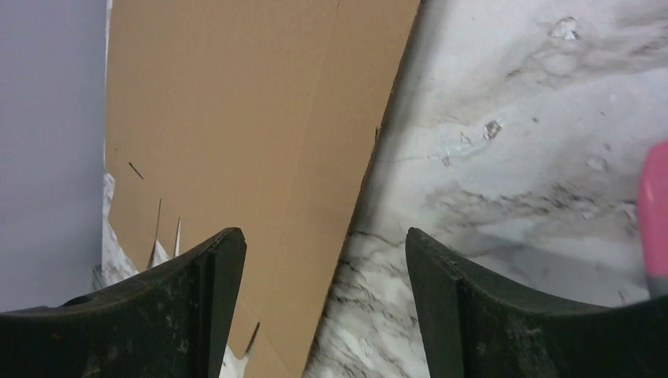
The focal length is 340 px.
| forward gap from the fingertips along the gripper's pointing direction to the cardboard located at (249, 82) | 16.5 centimetres |
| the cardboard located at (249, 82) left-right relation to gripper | Left |
